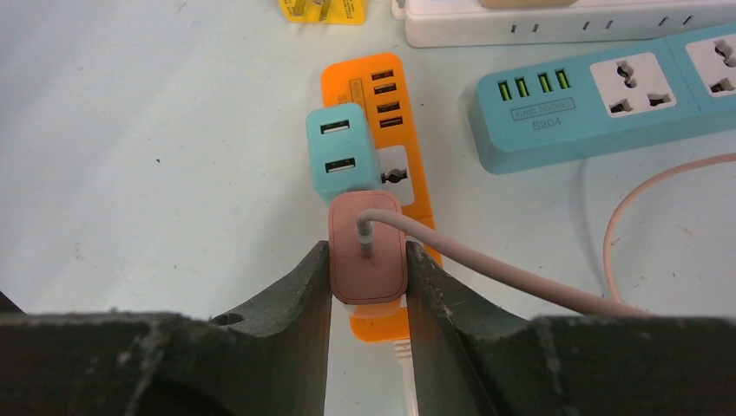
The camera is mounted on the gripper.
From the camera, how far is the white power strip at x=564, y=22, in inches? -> Roughly 9 inches.
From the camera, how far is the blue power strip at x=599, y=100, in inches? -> Roughly 8 inches.
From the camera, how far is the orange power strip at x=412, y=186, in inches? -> Roughly 8 inches.
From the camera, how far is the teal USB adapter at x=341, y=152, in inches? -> Roughly 6 inches.
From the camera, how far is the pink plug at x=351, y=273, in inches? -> Roughly 5 inches.
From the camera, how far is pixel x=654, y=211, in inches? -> Roughly 8 inches.
